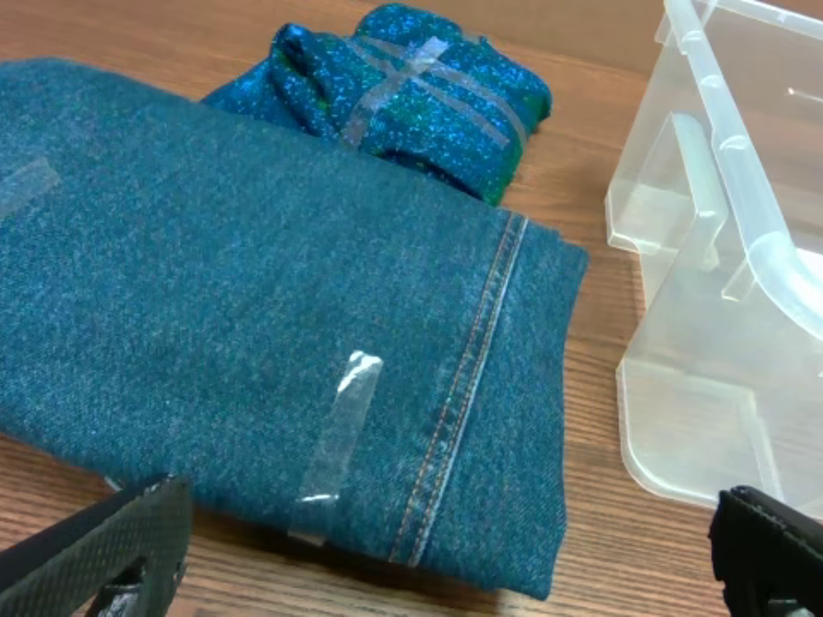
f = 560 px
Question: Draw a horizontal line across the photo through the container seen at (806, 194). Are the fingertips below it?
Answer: Yes.

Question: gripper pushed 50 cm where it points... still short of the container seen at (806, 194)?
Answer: no

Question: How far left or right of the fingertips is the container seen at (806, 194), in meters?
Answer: It's 0.249 m right.

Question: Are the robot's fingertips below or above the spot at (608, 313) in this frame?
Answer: In the frame, the robot's fingertips are below the spot at (608, 313).

